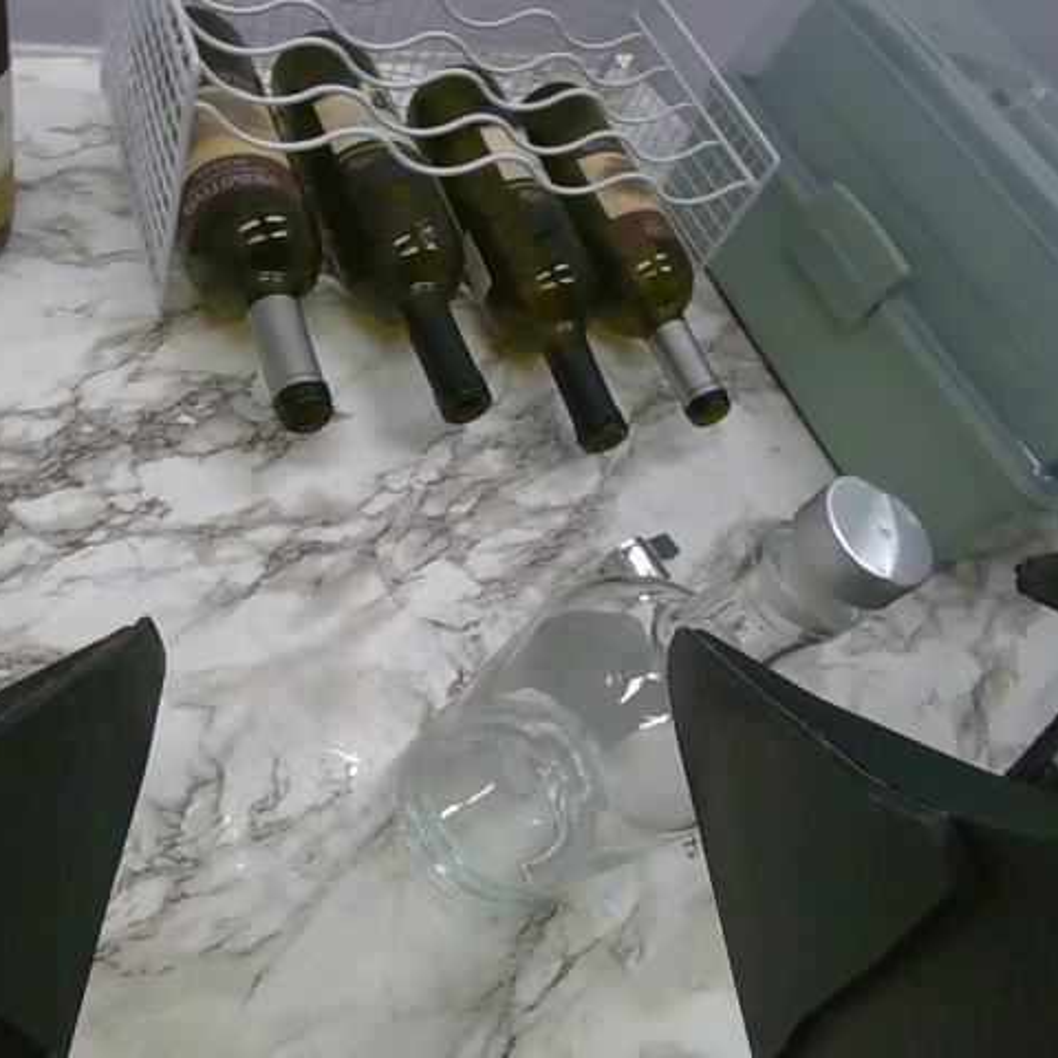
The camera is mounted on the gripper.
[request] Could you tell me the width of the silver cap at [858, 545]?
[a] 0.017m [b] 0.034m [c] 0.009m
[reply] [b] 0.034m
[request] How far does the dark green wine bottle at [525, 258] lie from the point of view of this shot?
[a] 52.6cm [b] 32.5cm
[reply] [a] 52.6cm
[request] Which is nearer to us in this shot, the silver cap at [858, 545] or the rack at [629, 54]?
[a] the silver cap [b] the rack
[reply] [a] the silver cap
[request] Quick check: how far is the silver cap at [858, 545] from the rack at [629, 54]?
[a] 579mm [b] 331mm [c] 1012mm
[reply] [a] 579mm
